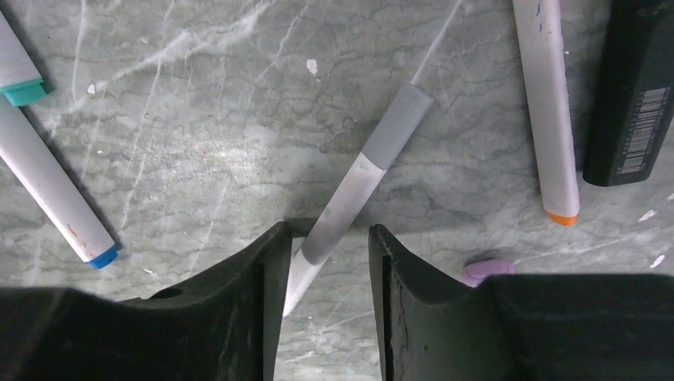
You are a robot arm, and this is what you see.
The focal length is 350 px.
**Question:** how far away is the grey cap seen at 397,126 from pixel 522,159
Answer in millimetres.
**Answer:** approx. 56 mm

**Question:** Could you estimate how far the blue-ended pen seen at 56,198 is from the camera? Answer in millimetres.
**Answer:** approx. 133 mm

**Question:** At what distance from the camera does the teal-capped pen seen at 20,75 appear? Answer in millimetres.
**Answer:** approx. 113 mm

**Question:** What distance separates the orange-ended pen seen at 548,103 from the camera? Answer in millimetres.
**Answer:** approx. 120 mm

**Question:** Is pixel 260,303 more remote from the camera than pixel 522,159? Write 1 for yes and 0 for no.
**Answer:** 0

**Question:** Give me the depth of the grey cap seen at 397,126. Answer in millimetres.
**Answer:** approx. 126 mm

